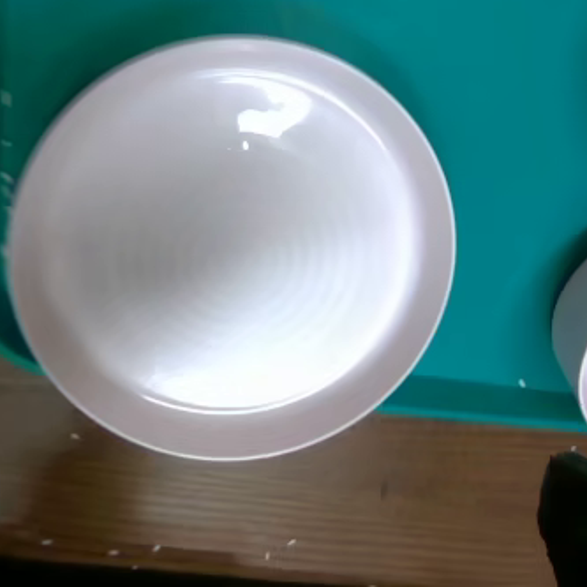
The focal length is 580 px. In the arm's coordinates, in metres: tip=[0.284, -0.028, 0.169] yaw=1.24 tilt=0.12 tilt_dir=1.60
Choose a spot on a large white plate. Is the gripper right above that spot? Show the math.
Large white plate: at (231, 242)
Spot straight below the gripper: (226, 194)
Gap right in the image ≈ 0.002 m
Gap up in the image ≈ -0.022 m
Image right, in the arm's axes = (cos(yaw), sin(yaw)) = (cos(1.24), sin(1.24)) = (0.325, 0.946)
Image up, in the arm's axes = (-sin(yaw), cos(yaw)) = (-0.946, 0.325)
Move = gap right * image right + gap up * image up = 0.002 * (0.325, 0.946) + (-0.022) * (-0.946, 0.325) = (0.021, -0.005) m
Target = tip + move = (0.284, -0.028) + (0.021, -0.005) = (0.305, -0.033) m
Length of the move = sqrt(0.021^2 + (-0.005)^2) = 0.022 m
Lined up (within 0.02 m)? 0.022 >= 0.02, so no
